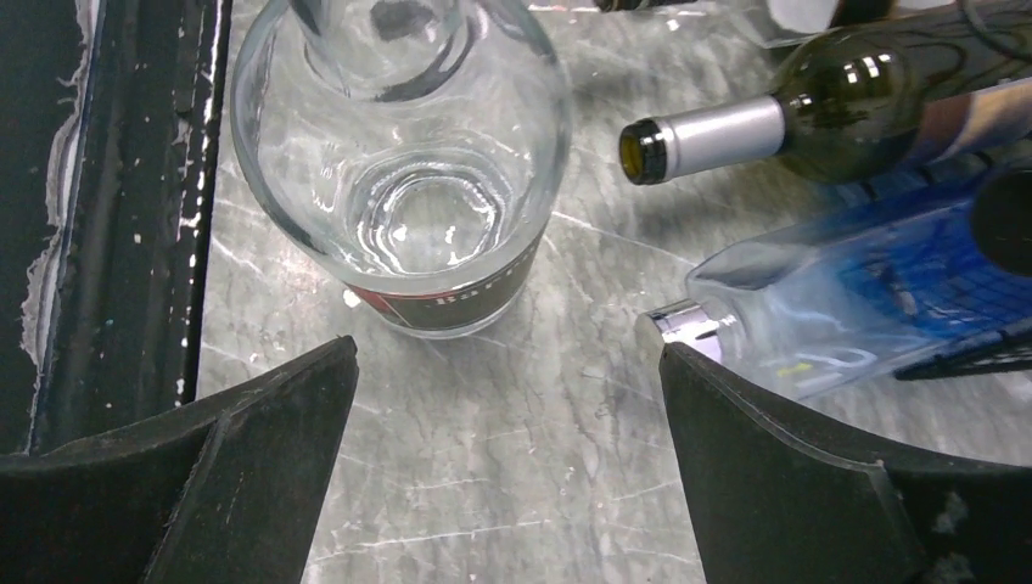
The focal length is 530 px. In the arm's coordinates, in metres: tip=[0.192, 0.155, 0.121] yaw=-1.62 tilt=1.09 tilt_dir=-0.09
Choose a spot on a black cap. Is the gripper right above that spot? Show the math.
Black cap: at (1000, 212)
Where the gripper would land: (494, 379)
Error right in the image ~ 0.119 m
Error up in the image ~ 0.032 m
Image right, in the arm's axes = (cos(yaw), sin(yaw)) = (cos(-1.62), sin(-1.62)) = (-0.049, -0.999)
Image up, in the arm's axes = (-sin(yaw), cos(yaw)) = (0.999, -0.049)
Move = error right * image right + error up * image up = 0.119 * (-0.049, -0.999) + 0.032 * (0.999, -0.049) = (0.026, -0.120) m
Target = tip + move = (0.192, 0.155) + (0.026, -0.120) = (0.218, 0.035) m
Length of the move = sqrt(0.026**2 + (-0.120)**2) = 0.123 m
Lined up (within 0.02 m)? 0.123 >= 0.02, so no
